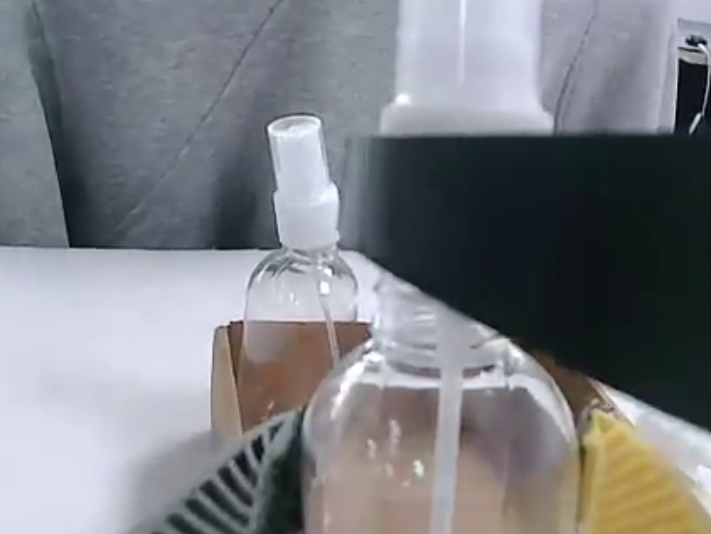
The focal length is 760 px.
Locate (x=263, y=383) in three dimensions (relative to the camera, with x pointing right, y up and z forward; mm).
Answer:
(-35, -45, 293)

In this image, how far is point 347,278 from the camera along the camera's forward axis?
0.290 meters

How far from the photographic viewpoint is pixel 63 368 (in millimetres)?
363

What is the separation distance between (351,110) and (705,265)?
17.11 inches

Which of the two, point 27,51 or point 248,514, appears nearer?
point 248,514

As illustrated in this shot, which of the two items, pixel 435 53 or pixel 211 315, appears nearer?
pixel 435 53

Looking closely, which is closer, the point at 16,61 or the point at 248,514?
the point at 248,514

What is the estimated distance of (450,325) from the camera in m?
0.104

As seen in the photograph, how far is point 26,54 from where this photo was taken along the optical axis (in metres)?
0.463

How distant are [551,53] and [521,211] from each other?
0.487 metres

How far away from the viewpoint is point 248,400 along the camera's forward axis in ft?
0.976

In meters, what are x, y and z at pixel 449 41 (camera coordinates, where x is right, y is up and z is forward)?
(0.011, 0.026, 0.087)

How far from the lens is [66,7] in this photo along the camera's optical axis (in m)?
0.456

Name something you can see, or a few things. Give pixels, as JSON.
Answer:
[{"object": "clear bottle", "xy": [435, 442]}]

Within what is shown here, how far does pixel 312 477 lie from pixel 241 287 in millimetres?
341

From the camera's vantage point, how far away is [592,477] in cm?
10.8

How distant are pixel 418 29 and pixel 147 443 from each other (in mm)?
274

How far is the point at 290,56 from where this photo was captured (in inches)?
18.32
